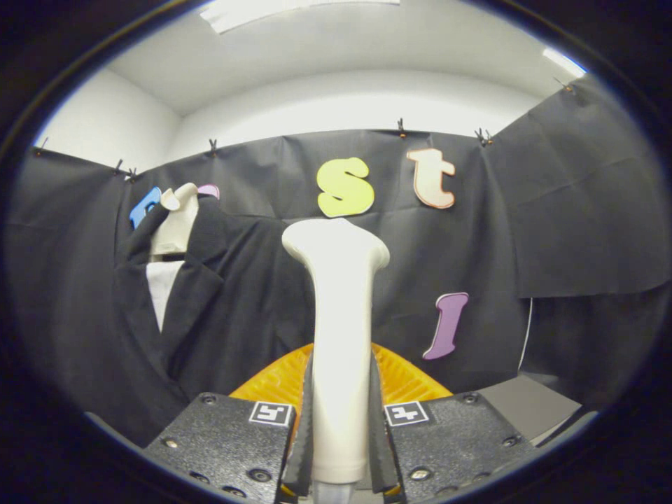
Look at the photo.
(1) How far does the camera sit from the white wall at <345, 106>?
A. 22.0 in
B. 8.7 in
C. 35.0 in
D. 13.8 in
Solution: C. 35.0 in
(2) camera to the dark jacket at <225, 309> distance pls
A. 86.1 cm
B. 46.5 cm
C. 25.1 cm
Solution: C. 25.1 cm
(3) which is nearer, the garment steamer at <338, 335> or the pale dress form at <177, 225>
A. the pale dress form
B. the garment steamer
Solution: B. the garment steamer
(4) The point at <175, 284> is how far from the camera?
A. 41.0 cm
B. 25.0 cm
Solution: B. 25.0 cm
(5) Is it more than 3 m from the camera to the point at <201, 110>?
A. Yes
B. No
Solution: B. No
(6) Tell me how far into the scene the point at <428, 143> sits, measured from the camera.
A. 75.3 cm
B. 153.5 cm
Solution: A. 75.3 cm
